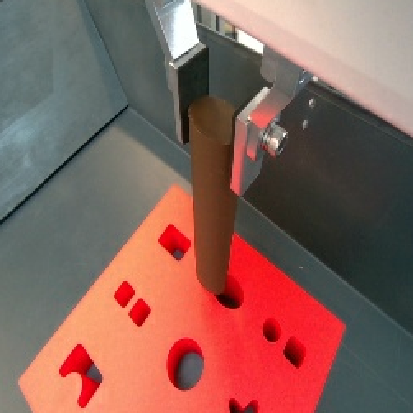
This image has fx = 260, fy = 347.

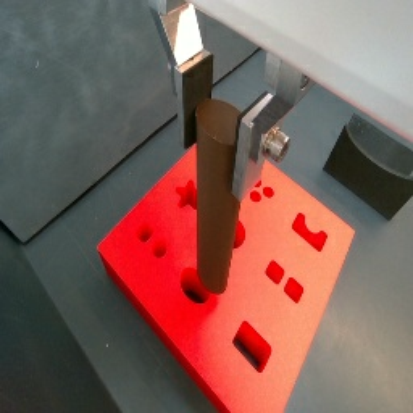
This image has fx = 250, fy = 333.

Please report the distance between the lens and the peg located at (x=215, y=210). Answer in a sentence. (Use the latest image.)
I'd say 0.17 m.
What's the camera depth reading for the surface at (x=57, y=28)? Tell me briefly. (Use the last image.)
Close to 0.34 m.
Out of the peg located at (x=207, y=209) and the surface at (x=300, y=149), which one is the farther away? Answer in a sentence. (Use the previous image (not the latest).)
The surface at (x=300, y=149) lies farther out.
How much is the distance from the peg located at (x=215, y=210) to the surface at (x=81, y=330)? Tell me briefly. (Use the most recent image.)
Roughly 0.22 m in a straight line.
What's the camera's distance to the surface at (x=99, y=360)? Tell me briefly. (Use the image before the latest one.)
0.25 m.
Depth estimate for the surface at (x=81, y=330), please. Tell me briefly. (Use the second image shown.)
0.29 m from the camera.
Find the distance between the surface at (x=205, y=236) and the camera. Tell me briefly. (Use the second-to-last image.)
About 0.19 m.
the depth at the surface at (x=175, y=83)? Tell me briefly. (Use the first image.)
Roughly 0.14 m.
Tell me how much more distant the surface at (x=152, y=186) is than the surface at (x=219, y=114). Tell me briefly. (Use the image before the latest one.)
by 0.26 m
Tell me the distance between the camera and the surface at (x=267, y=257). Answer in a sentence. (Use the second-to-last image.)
It's 0.34 m away.
